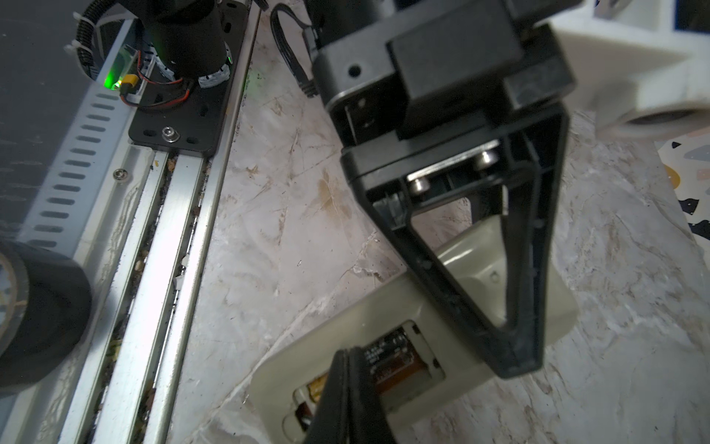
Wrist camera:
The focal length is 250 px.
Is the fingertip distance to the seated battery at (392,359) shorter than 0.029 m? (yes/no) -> Yes.
